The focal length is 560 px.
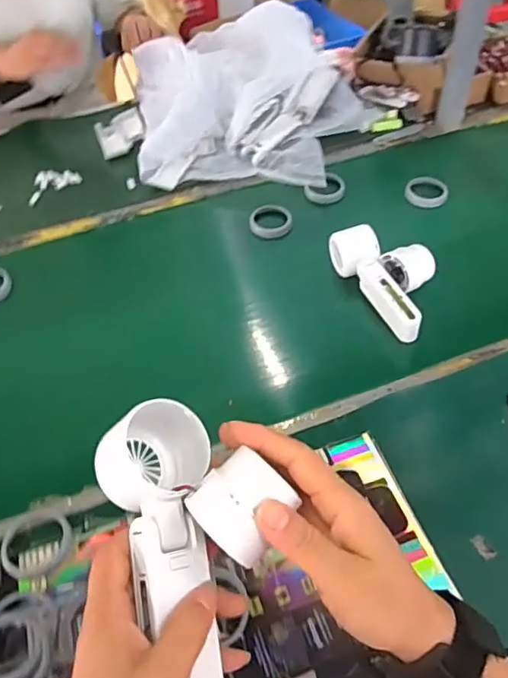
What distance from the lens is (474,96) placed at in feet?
3.139

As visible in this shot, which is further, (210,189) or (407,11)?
(407,11)

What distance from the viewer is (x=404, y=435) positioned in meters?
0.554

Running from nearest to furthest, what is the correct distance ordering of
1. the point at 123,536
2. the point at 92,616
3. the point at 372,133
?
the point at 92,616
the point at 123,536
the point at 372,133

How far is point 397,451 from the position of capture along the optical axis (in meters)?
0.545

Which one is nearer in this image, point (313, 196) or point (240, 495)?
point (240, 495)

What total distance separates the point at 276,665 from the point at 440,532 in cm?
17.6

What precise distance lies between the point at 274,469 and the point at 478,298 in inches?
29.52

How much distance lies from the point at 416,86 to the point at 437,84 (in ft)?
0.114

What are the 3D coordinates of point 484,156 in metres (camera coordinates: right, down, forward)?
(0.378, -0.299, 0.909)

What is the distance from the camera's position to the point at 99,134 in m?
0.947

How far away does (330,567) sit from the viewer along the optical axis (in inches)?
11.58

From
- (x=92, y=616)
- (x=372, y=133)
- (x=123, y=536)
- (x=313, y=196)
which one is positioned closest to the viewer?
(x=92, y=616)

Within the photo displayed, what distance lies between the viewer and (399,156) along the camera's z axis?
0.964m

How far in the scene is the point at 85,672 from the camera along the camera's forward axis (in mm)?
275

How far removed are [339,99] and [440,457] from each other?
24.64 inches

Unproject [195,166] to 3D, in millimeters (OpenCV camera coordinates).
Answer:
(-90, -266, 854)

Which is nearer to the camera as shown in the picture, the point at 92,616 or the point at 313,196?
the point at 92,616

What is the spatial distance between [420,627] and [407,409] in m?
0.296

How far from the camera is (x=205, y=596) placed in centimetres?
31.1

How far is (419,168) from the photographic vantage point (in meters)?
0.958

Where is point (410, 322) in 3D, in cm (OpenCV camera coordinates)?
(17.5, -1.9, 62.7)

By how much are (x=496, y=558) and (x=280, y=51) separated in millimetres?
797
